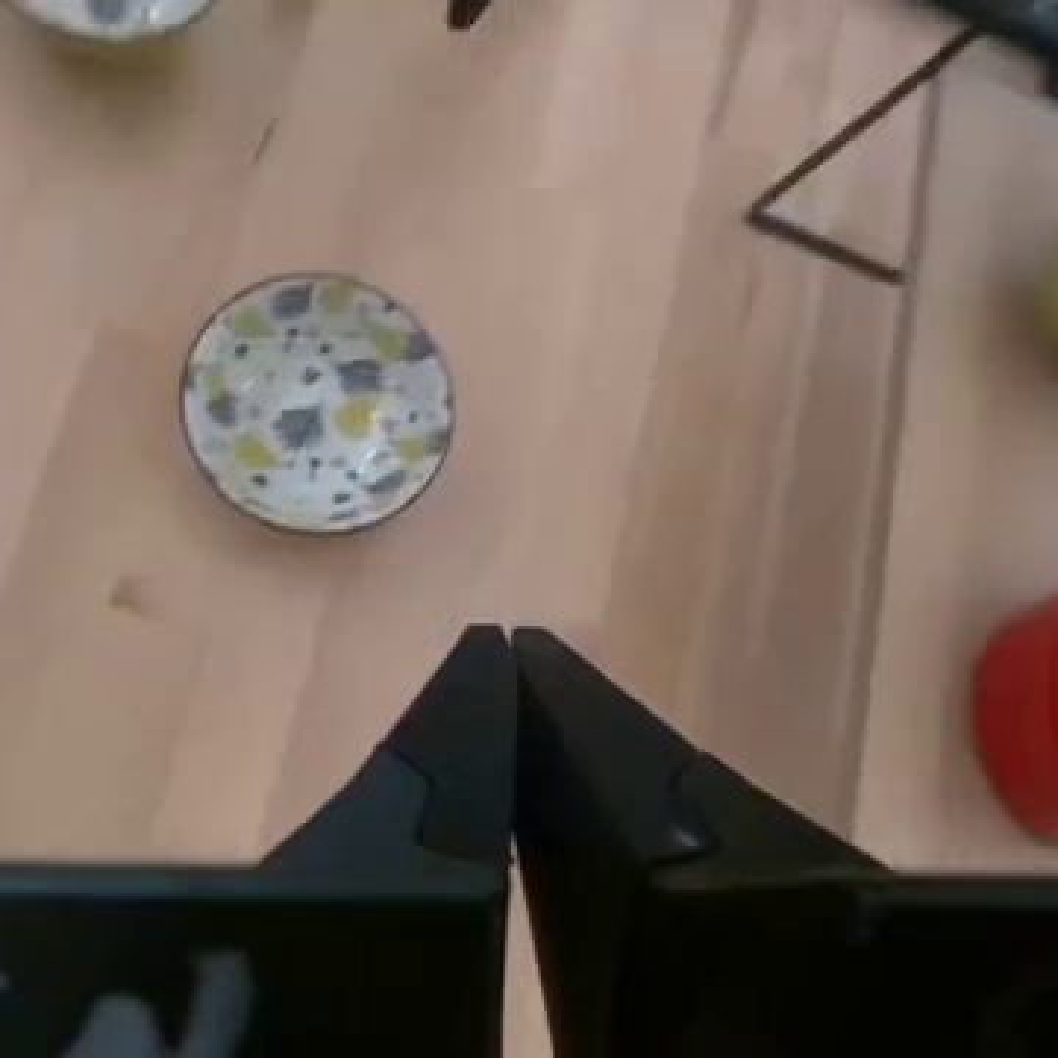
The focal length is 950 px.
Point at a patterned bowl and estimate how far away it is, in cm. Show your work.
Pixel: (315, 380)
Opposite edges: (183, 404), (451, 404)
Apparent size = 451 - 183 = 268 px
Real size ≈ 12.0 cm
Depth = focal length × real size / apparent size = 950 × 12.0 / 268 = 42.5 cm
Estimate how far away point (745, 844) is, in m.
0.061
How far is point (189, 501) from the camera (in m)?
0.452
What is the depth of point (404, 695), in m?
0.460
